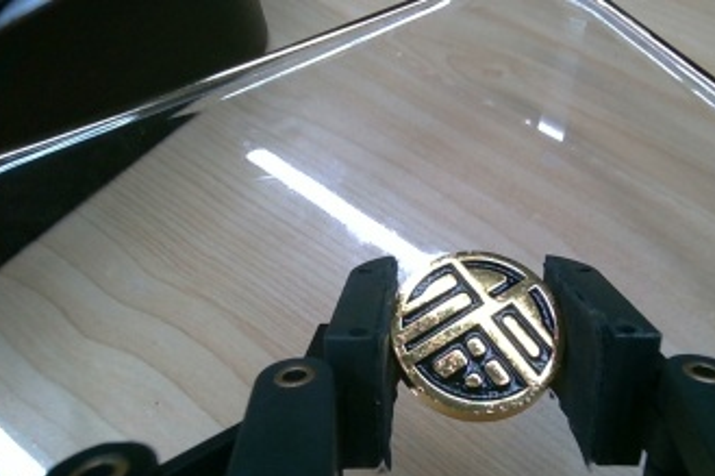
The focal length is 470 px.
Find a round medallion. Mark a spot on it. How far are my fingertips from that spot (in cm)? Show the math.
Where the fingertips would meet: at (466, 297), depth: about 11.2 cm
Round medallion: at (477, 346), depth: about 8.6 cm
Forward = object depth - fingertip depth = 8.6 - 11.2 = -2.6 cm
Right of the fingertips: about 0.0 cm
Down from the fingertips: about 0.7 cm
Distance = sqrt(forward^2 + right^2 + down^2) = sqrt((-2.6)^2 + 0.0^2 + 0.7^2) = 2.7 cm
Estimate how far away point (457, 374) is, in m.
0.084
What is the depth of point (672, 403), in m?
0.064
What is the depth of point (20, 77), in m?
0.144
